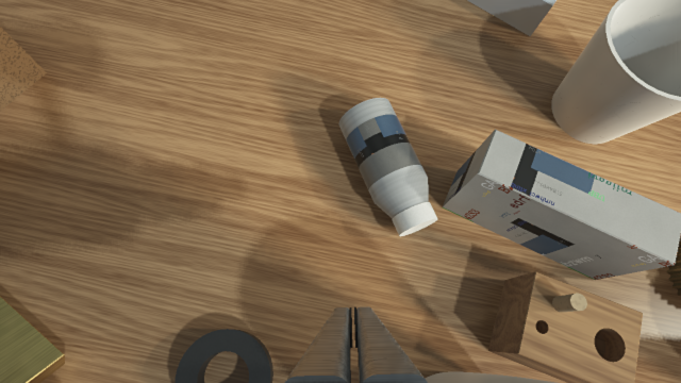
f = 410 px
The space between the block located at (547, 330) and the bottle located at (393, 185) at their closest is 7 cm.
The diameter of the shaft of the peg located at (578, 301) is 1 cm.
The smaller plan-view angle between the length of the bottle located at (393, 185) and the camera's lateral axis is 68 degrees.
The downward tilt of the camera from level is 71 degrees.
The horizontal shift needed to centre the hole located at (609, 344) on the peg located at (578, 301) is 4 cm.
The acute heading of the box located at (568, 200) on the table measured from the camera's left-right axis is 26 degrees.
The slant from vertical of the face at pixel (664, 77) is 9 degrees.
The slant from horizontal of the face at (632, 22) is 81 degrees.
